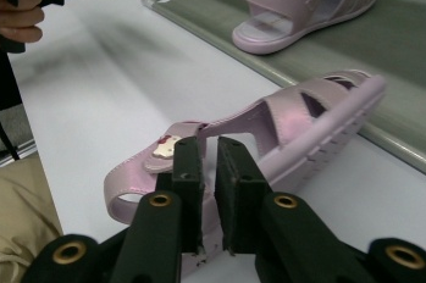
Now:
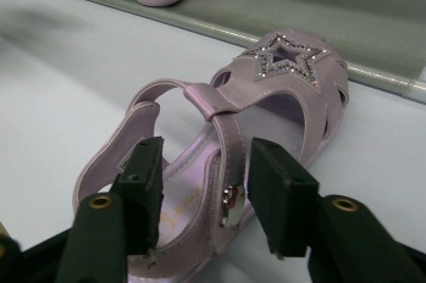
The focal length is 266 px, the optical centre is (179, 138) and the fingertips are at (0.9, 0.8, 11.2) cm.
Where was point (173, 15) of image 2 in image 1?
[265, 65]
